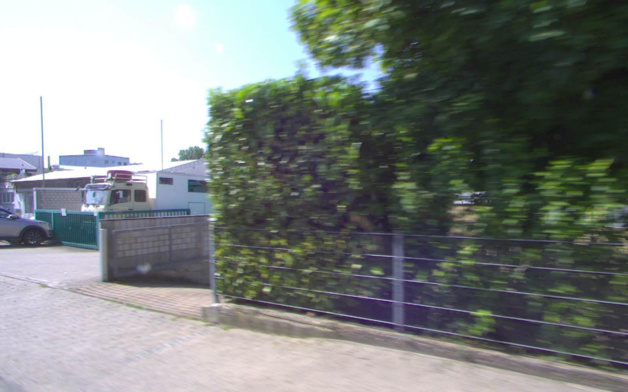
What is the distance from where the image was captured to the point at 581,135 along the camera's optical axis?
10.2ft

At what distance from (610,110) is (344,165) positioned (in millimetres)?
2196

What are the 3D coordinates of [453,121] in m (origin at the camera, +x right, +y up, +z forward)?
(1.17, 0.61, 3.24)

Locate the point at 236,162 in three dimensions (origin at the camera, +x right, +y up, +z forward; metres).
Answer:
(-0.88, 0.36, 4.58)

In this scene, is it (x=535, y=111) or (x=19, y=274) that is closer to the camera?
(x=535, y=111)

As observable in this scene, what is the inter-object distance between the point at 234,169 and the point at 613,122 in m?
3.70

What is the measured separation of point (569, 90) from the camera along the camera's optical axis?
2.77m

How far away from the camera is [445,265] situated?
131 inches

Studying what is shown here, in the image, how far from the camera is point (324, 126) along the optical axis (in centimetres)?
417

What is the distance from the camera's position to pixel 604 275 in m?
2.71

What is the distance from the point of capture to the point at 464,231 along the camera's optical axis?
3.24 m

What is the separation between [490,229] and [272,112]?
239cm

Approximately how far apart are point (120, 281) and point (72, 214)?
37.9 feet

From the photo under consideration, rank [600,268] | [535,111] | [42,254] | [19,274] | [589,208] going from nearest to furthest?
[600,268] → [535,111] → [589,208] → [19,274] → [42,254]

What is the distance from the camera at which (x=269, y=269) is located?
14.5 ft

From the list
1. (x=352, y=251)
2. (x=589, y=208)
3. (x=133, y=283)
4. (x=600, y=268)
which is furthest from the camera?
(x=133, y=283)

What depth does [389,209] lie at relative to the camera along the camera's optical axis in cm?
411

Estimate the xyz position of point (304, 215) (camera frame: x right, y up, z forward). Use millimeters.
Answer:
(-92, -197, 4137)

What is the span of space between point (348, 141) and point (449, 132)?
0.92 m

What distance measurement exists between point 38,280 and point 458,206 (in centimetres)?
845

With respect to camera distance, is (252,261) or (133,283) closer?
(252,261)

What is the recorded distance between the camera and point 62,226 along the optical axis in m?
18.3

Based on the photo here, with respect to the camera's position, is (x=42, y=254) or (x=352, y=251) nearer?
(x=352, y=251)
